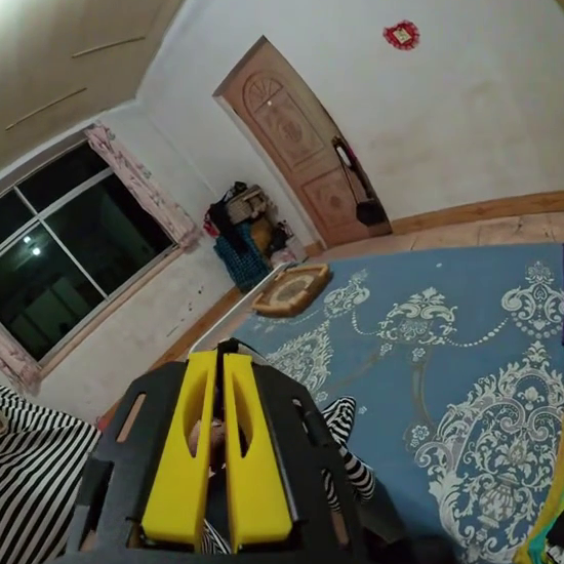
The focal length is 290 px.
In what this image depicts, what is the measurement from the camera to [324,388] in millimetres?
882

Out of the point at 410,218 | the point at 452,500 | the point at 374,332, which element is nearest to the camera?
the point at 452,500

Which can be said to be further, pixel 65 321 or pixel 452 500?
pixel 65 321

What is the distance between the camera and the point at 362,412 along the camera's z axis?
71.8cm

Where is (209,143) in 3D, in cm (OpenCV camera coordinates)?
(-88.8, -196.7, 382.1)

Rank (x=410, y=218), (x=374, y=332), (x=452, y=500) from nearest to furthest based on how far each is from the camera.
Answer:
(x=452, y=500)
(x=374, y=332)
(x=410, y=218)

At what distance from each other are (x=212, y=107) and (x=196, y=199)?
4.366 ft

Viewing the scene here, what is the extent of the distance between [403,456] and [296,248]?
3551 mm

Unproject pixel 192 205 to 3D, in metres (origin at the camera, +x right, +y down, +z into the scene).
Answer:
(-1.233, -1.146, 4.068)

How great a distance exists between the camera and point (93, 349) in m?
3.028

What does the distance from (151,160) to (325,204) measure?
8.188ft

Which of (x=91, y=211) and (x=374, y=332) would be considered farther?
(x=91, y=211)

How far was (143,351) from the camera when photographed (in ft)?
11.101

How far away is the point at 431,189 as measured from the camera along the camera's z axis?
8.719ft

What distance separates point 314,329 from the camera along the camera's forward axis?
1235mm

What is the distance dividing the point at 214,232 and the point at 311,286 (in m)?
2.961

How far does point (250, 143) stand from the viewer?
3571 mm

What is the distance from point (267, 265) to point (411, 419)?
332.0cm

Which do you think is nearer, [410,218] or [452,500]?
[452,500]

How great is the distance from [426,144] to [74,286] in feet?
14.406

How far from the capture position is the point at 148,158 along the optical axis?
150.91 inches

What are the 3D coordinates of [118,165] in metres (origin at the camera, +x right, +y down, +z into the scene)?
(-2.182, -1.805, 3.640)

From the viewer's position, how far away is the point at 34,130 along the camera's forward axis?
2742 mm
